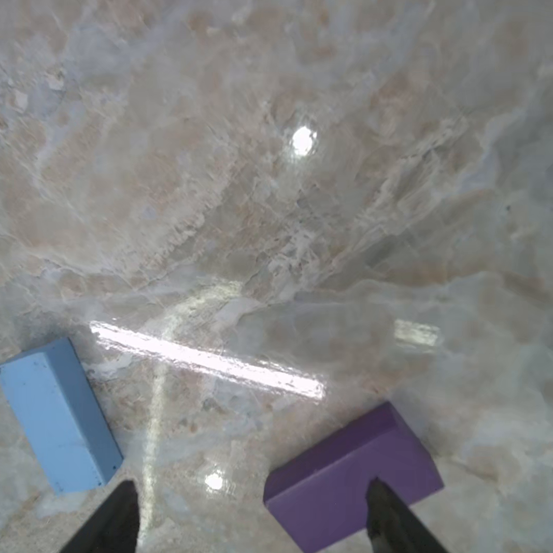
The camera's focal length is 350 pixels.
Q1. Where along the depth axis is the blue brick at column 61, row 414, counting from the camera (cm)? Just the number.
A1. 14.5

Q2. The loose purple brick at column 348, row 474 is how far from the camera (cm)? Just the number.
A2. 12.9

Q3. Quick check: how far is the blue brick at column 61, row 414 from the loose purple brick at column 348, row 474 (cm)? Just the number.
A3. 11.7

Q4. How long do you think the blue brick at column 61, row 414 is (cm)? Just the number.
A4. 6.2

